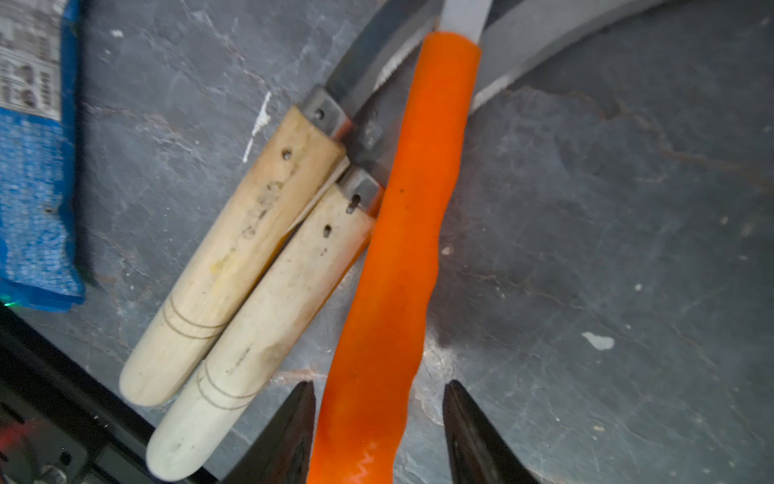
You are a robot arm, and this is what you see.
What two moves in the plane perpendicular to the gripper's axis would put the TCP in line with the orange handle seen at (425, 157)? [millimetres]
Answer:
Right by 12 millimetres and up by 74 millimetres
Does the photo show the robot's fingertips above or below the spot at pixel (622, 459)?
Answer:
Above
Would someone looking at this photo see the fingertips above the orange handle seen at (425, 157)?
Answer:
No
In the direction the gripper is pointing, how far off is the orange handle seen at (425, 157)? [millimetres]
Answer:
Approximately 15 millimetres
